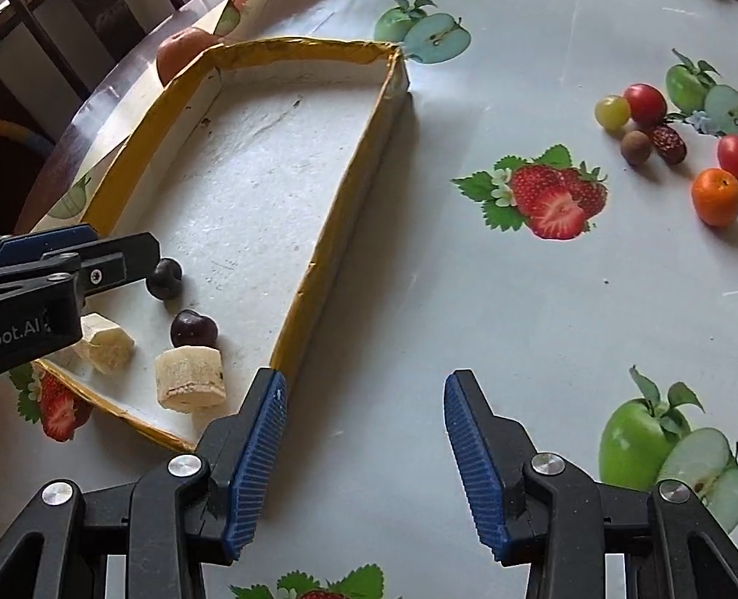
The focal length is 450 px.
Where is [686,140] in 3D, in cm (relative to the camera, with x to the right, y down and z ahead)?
(22.1, -10.5, 23.7)

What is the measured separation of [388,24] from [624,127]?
0.222 metres

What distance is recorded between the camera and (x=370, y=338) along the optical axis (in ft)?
0.768

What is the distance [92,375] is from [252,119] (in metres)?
0.233

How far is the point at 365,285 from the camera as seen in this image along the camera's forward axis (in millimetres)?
249

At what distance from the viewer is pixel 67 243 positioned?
0.163 metres

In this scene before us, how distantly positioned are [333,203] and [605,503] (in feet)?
0.617

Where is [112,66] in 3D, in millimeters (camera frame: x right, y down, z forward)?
(-712, -628, 958)

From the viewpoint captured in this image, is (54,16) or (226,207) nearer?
(226,207)

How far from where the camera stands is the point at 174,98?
31.6 cm

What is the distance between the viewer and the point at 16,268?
0.100m

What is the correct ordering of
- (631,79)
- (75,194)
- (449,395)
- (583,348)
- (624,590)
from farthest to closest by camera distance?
(75,194)
(631,79)
(583,348)
(624,590)
(449,395)

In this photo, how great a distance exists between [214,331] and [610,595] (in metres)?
0.243

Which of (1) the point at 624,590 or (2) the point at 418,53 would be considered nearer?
(1) the point at 624,590

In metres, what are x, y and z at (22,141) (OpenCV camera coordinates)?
(-0.985, -0.426, 0.925)

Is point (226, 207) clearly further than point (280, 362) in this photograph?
Yes

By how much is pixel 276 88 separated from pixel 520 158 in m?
0.211

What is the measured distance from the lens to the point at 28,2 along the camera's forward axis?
0.683m

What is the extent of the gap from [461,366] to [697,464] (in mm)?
132

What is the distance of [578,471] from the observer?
0.075 meters

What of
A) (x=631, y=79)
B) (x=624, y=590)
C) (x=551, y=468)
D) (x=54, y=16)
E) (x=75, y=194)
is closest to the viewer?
(x=551, y=468)

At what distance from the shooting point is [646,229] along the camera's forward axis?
0.729ft

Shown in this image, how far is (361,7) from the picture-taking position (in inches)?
14.04
